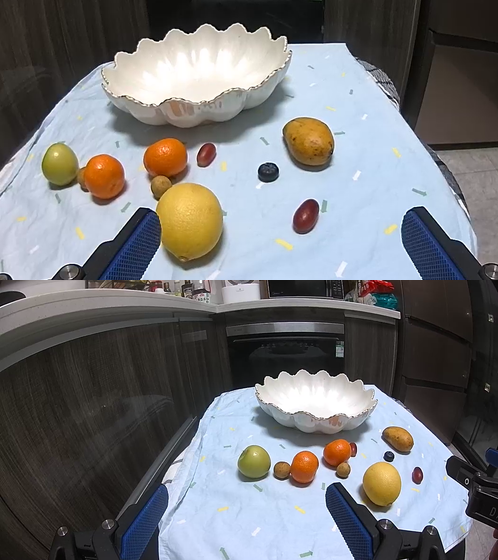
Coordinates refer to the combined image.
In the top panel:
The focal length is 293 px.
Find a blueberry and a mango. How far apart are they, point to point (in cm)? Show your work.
Blueberry: at (268, 171), depth ≈ 28.5 cm
Mango: at (308, 142), depth ≈ 28.9 cm
Difference across the image ≈ 4.8 cm
Depth difference = 28.9 - 28.5 = 0.4 cm
Straight-line distance = sqrt(difference across the image^2 + depth difference^2) = sqrt(4.8^2 + 0.4^2) = 4.8 cm
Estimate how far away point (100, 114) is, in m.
0.39
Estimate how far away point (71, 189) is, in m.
0.26
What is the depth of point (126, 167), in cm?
30.0
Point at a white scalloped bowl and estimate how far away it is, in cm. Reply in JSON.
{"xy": [197, 78], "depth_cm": 48.1}
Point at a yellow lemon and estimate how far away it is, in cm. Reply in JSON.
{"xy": [189, 221], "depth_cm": 19.2}
